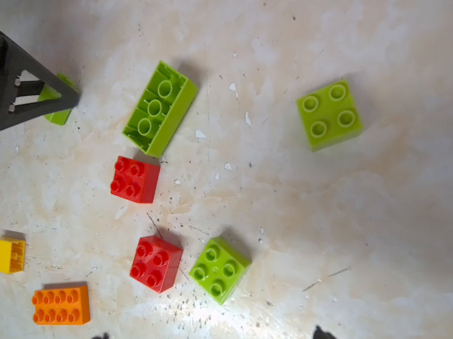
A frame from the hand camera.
Prompt: To tow the yellow brick at [5, 248] toward the nearer side edge of the picture, do you pull it left?
Response: Yes.

Prompt: Suppose a leash fixed at the camera lets a toy go as far as the yellow brick at [5, 248] at most. Could the toy get to the lime green brick at [218, 270]?
Response: Yes.

Prompt: In a horizontally flipped copy of this photo, which side of the lime green brick at [218, 270] would the yellow brick at [5, 248] be on: right or left?
Response: Right.

Prompt: Comparing closeness to the camera, which of these claims is a mistake: the yellow brick at [5, 248] is nearer or the lime green brick at [218, 270] is nearer?
Response: The yellow brick is nearer.

Prompt: Would the lime green brick at [218, 270] have a smaller row number than the narrow lime-green brick at [169, 93] in an image array where row 0 is the top?
Response: No.

